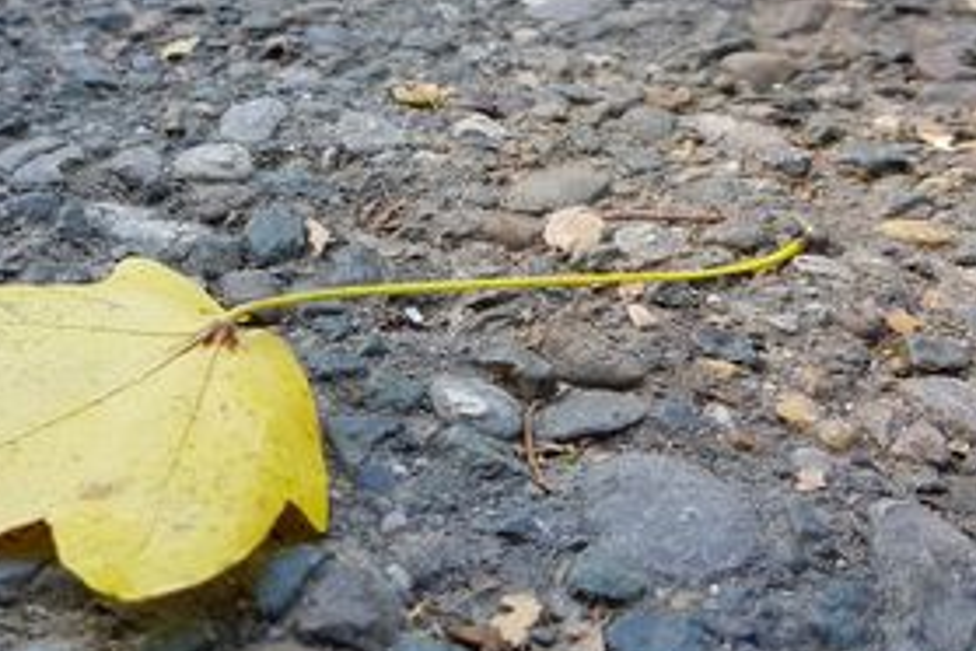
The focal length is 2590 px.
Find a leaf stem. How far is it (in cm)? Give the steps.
Location: (515, 281)
Opposite edges: (222, 316), (802, 246)
Apparent size = √((802 - 222)² + (316 - 246)²) = 584 px
Actual size ≈ 7.4 cm
Depth = focal length × actual size / apparent size = 2590 × 7.4 / 584 = 32.8 cm
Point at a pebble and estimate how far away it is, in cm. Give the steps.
Location: (666, 519)
Opposite edges: (578, 491), (760, 544)
Apparent size = √((760 - 578)² + (544 - 491)²) = 190 px
Actual size ≈ 2.1 cm
Depth = focal length × actual size / apparent size = 2590 × 2.1 / 190 = 28.6 cm
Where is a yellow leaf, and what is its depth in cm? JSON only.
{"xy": [89, 432], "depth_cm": 28.4}
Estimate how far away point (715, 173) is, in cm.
36.8
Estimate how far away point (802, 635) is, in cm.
27.7
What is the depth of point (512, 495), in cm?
29.6
